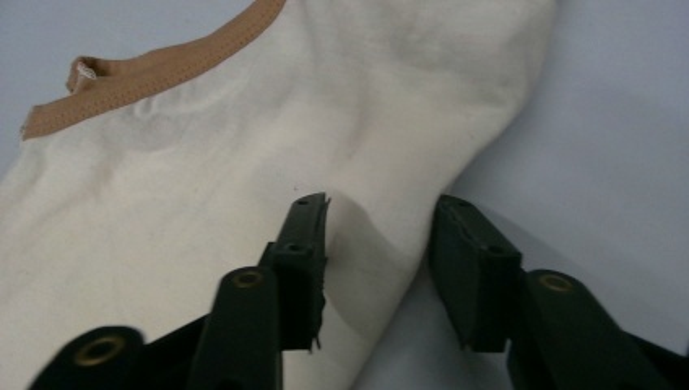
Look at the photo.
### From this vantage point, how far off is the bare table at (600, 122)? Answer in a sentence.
The z-distance from the camera to the bare table at (600, 122) is 11.8 cm.

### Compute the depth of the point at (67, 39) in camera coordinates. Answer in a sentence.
Judging by eye, the point at (67, 39) is 16.8 cm from the camera.

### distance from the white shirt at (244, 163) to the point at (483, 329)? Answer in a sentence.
The Euclidean distance from the white shirt at (244, 163) to the point at (483, 329) measures 9.0 cm.

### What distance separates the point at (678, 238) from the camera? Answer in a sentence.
The distance from the camera to the point at (678, 238) is 10.4 cm.

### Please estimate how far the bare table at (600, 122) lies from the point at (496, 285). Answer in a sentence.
As the crow flies, the bare table at (600, 122) to the point at (496, 285) is 8.7 cm.

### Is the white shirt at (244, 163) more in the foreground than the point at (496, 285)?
No

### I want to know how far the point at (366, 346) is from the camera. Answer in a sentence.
Looking through the camera, the point at (366, 346) is about 8.8 cm away.

